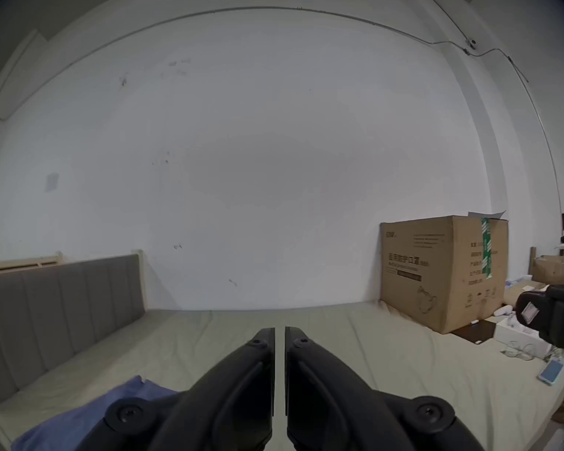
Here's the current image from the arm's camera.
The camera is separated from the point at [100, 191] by 111 centimeters.
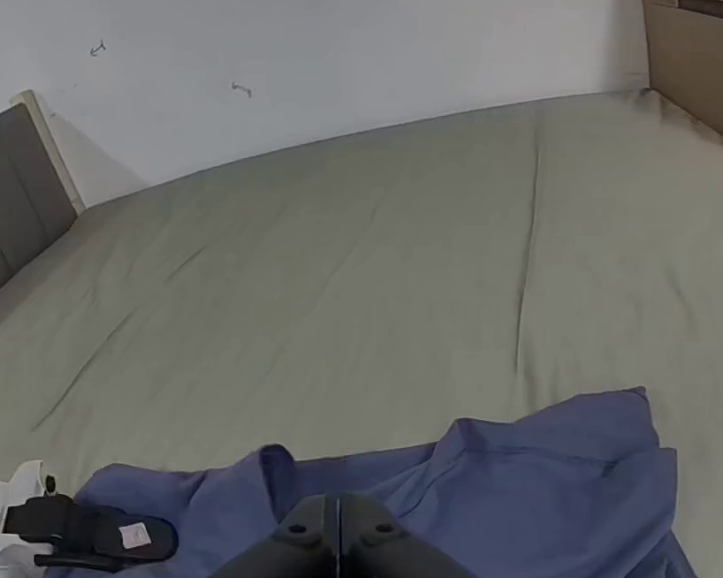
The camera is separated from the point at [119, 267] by 79 centimeters.
